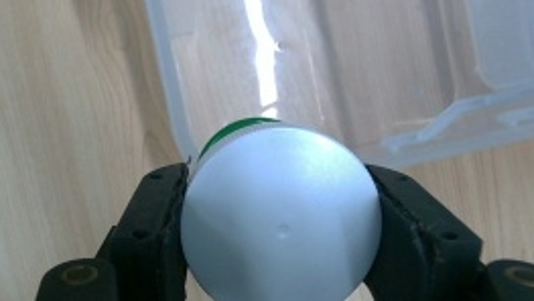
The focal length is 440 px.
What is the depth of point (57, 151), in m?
0.267
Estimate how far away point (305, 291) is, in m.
0.087
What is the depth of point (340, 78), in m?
0.281
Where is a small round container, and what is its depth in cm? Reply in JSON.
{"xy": [281, 214], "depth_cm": 8.5}
